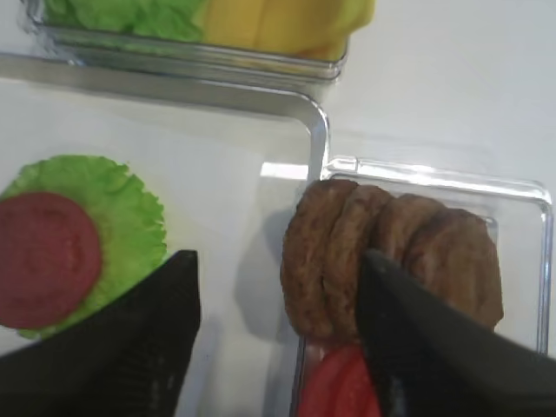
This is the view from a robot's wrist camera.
Which one is deeper in the image, the surface at x=321, y=216 or the surface at x=234, y=232? the surface at x=234, y=232
Could you work out the distance between the surface at x=379, y=336 and the surface at x=234, y=232? approx 19.9 centimeters
How far away from the viewer does the surface at x=134, y=126 sit? Approximately 30.4 centimeters.
Looking at this photo, what's the depth of the surface at x=466, y=267? 25.0 centimeters from the camera.
How much is the distance from the surface at x=490, y=162 to the surface at x=68, y=60? Best guess: 29.9 centimeters.
Depth estimate for the surface at x=490, y=162, please. Its depth is about 30.3 centimeters.
depth of the surface at x=379, y=336 Roughly 10.0 centimeters from the viewpoint.
